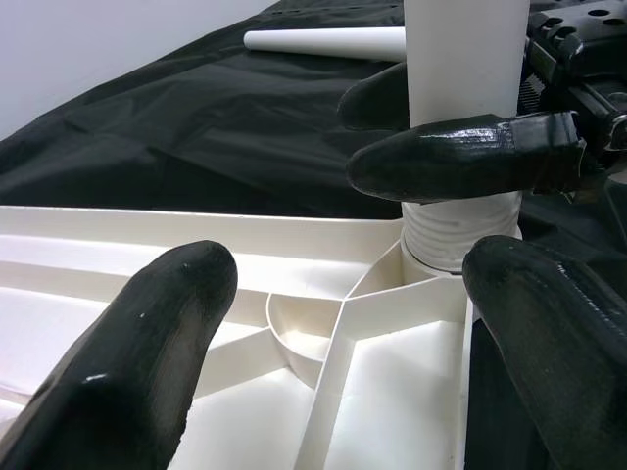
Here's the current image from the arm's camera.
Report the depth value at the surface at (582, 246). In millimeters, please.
Around 218 millimeters.
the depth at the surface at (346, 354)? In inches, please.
Its depth is about 7.2 inches.
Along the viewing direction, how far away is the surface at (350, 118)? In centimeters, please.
I'd say 18.8 centimeters.
